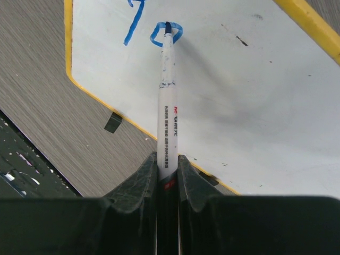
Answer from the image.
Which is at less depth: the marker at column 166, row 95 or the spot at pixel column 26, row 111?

The marker at column 166, row 95.

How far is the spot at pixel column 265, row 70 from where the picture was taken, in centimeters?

11.6 centimeters.

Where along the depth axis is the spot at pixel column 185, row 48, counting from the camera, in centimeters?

12.9 centimeters.

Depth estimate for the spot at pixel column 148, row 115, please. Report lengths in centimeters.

23.1 centimeters.

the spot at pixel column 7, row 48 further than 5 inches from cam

Yes.

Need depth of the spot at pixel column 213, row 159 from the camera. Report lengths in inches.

9.6 inches.

